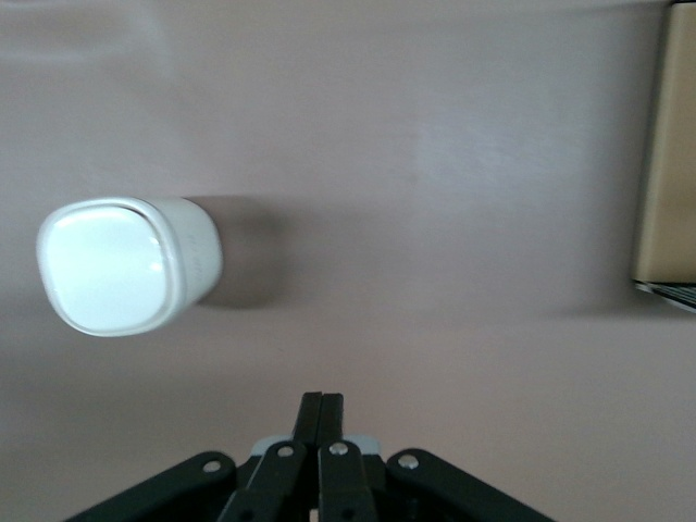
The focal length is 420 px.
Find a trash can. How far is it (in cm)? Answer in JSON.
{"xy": [126, 265], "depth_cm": 38.5}
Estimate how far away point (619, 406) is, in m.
0.519
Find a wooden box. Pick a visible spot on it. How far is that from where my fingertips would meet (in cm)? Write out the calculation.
Where the fingertips would meet: at (326, 405), depth: about 15.5 cm
Wooden box: at (666, 163), depth: about 44.7 cm
Forward = object depth - fingertip depth = 44.7 - 15.5 = 29.2 cm
Right of the fingertips: about 34.7 cm
Down from the fingertips: about -15.9 cm
Total distance = sqrt(forward^2 + right^2 + down^2) = sqrt(29.2^2 + 34.7^2 + (-15.9)^2) = 48.1 cm
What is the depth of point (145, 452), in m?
0.574
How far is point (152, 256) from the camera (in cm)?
38.3
